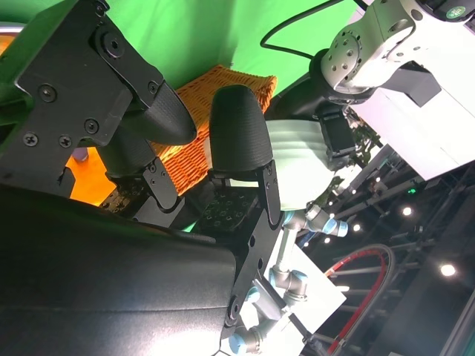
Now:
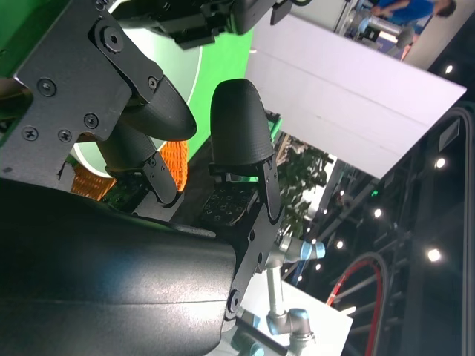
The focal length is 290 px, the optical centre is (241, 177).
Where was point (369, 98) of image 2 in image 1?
[452, 93]
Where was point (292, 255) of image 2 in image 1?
[314, 225]
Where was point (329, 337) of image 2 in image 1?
[319, 305]
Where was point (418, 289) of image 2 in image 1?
[417, 294]
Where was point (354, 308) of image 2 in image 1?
[348, 288]
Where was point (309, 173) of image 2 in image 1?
[353, 151]
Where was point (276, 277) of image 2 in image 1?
[291, 238]
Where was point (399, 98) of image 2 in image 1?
out of view
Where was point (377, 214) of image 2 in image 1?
[406, 212]
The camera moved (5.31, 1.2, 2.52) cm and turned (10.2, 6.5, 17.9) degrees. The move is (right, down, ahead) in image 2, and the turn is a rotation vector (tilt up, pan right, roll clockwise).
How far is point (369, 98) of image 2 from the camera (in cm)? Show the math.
Same point in image 1: (452, 93)
Lens distortion: small
With the camera's turn undone = (452, 93) rotated by (-10.2, -6.5, -17.9) degrees = (373, 101)
Parallax in x = 373 - 369 = 4 px, too small to triangulate
Depth by eye ~ 234.9 cm
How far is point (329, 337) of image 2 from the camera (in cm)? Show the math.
Same point in image 1: (319, 305)
Lens distortion: small
With the camera's turn undone = (319, 305) rotated by (-10.2, -6.5, -17.9) degrees = (336, 338)
Parallax in x = 336 - 329 = 7 px, too small to triangulate
Depth by eye ~ 182.7 cm
